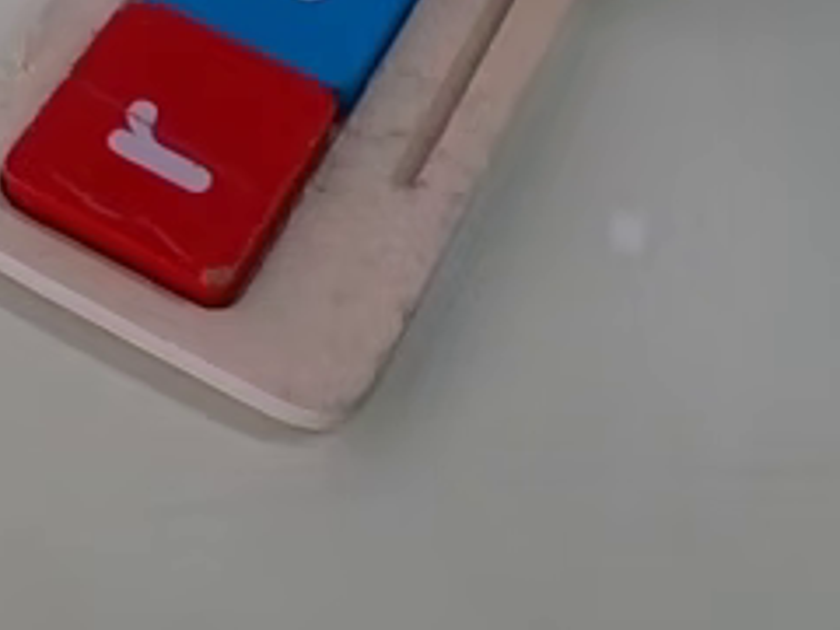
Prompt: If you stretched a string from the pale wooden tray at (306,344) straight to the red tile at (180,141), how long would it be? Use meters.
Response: Around 0.029 meters, point to point.

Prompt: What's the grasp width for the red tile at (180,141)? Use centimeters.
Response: Around 3.1 centimeters, I'd say.

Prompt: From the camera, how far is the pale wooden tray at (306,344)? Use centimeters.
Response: The camera is 16.3 centimeters from the pale wooden tray at (306,344).

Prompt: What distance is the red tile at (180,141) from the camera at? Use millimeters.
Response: 166 millimeters or so.

